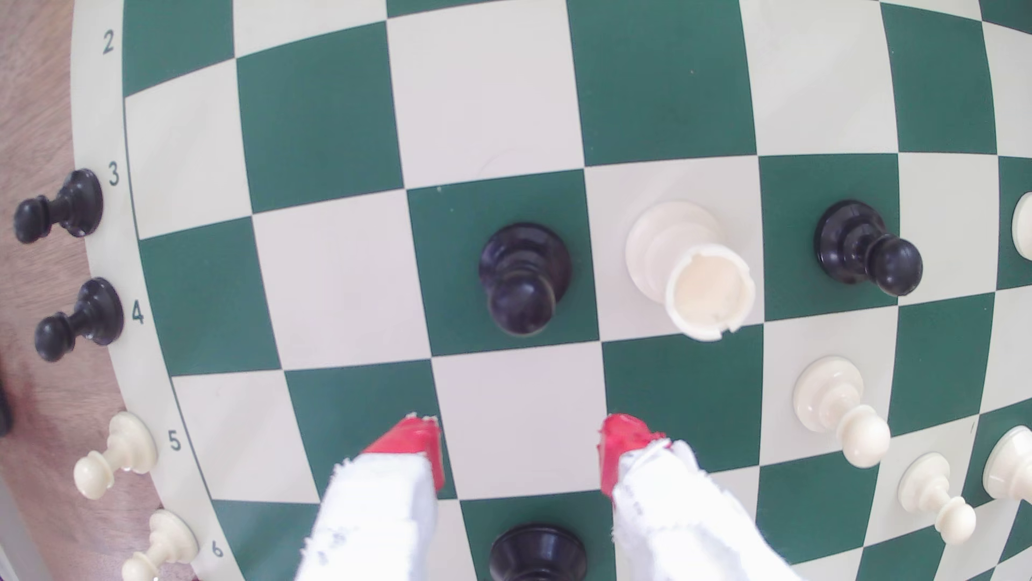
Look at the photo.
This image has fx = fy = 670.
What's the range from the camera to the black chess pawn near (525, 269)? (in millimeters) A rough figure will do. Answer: Approximately 118 millimetres.
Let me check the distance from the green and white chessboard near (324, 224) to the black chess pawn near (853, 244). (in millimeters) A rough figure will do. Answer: Approximately 114 millimetres.
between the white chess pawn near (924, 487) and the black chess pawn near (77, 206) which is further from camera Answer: The white chess pawn.
